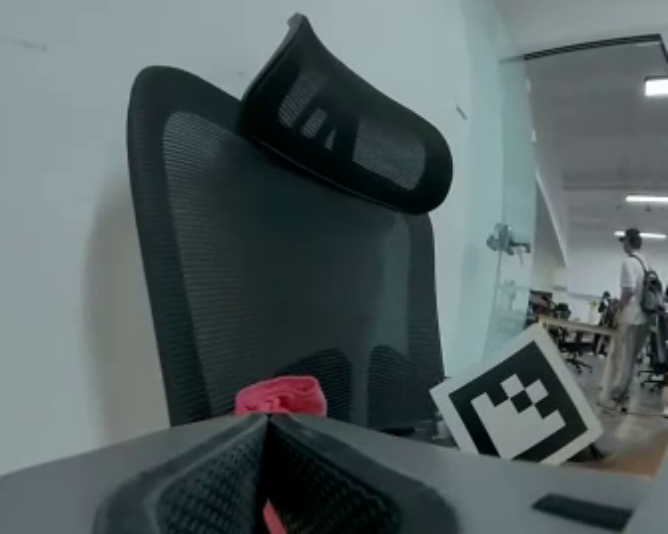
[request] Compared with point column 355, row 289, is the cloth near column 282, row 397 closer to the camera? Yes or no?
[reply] yes
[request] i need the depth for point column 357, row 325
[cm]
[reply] 35.6 cm from the camera.
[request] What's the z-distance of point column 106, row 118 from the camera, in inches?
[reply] Its depth is about 9.7 in.
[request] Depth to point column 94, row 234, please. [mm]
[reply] I'd estimate 249 mm.
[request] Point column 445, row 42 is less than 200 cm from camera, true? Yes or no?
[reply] yes
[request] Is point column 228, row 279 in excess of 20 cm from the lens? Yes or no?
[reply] yes
